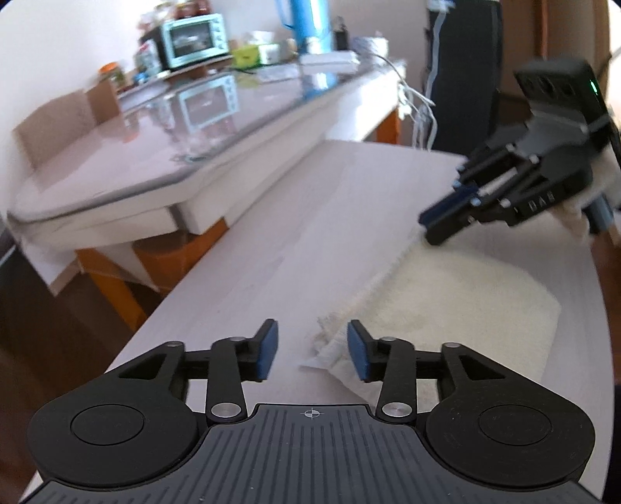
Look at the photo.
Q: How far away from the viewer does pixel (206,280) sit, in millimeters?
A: It's roughly 258 mm from the lens.
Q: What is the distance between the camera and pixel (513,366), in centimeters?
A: Looks like 15.4 cm.
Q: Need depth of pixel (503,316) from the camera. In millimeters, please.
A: About 185 mm from the camera.
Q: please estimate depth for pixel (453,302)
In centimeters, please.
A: Roughly 20.2 cm.
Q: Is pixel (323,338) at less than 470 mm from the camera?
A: yes
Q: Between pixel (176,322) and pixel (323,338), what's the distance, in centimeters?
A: roughly 12.7 cm
